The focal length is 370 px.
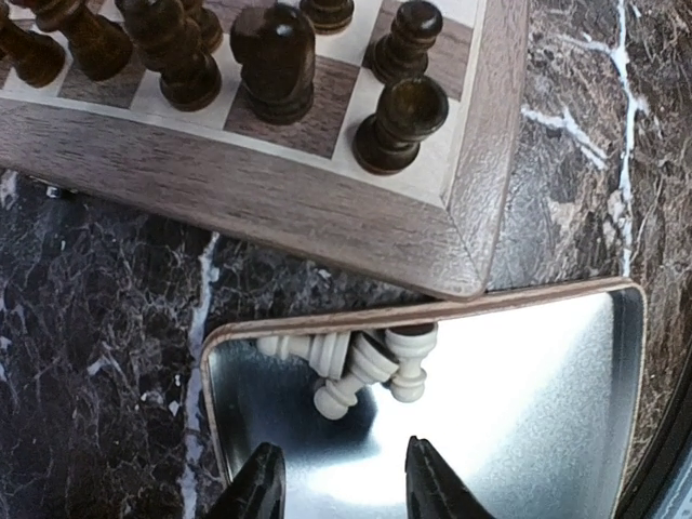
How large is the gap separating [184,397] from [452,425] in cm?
9.5

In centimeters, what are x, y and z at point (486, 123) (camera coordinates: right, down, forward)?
(4.4, -4.1, 9.9)

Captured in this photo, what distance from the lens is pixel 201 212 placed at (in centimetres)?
9.2

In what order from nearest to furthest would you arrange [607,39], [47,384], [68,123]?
1. [68,123]
2. [47,384]
3. [607,39]

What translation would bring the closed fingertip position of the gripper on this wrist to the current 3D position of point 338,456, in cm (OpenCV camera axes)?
(-0.2, 1.4, 2.5)

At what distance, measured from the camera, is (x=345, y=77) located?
95mm

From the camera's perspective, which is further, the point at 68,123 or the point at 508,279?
the point at 508,279

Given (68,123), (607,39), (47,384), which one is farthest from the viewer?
(607,39)

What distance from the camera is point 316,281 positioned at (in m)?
0.119

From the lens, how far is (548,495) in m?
0.126

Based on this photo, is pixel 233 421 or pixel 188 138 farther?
pixel 233 421

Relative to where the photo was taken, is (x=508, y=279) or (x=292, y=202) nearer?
(x=292, y=202)

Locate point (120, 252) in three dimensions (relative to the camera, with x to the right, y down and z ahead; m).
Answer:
(-0.074, -0.003, 0.113)

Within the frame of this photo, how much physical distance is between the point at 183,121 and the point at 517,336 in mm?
130

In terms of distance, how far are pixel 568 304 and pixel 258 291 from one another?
0.379ft

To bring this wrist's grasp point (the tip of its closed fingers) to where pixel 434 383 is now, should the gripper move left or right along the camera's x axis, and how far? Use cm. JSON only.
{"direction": "right", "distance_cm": 3.1}

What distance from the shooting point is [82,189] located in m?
0.090

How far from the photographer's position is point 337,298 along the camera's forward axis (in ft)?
0.392

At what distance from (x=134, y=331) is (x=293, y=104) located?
0.090 meters

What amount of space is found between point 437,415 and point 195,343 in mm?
87

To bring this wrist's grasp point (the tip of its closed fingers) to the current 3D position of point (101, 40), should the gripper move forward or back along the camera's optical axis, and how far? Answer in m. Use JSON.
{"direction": "back", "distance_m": 0.017}

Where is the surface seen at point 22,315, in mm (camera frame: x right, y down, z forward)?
(-124, 21, 108)

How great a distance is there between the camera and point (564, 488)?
0.416 ft

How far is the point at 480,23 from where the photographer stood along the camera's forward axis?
0.099m

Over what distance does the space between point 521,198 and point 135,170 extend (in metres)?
0.129

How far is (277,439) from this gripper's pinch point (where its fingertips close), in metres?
0.033

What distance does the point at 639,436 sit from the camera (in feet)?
0.436
